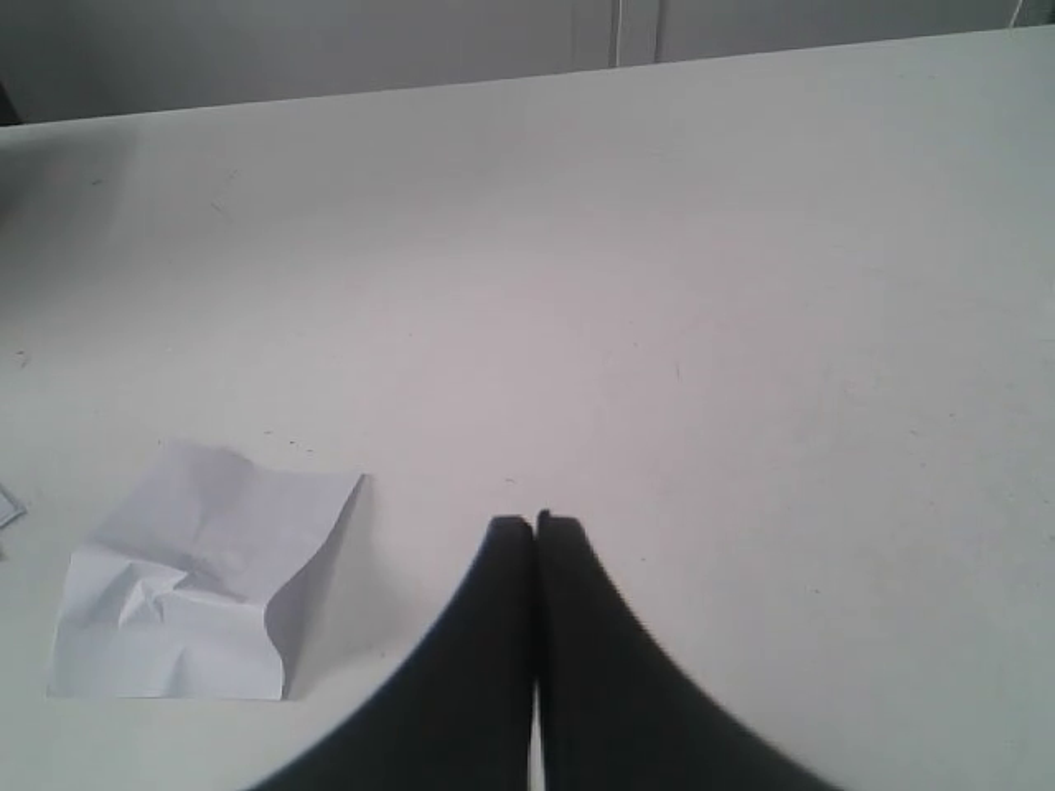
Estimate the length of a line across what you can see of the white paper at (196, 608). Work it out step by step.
Real size ~ 12.7 cm
Endpoints: (180, 697), (226, 450)
Size in the image = sqrt((226 - 180)**2 + (697 - 450)**2) = 251 px
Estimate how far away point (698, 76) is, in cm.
71.3
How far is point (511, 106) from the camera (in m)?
0.685
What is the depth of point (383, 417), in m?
0.457
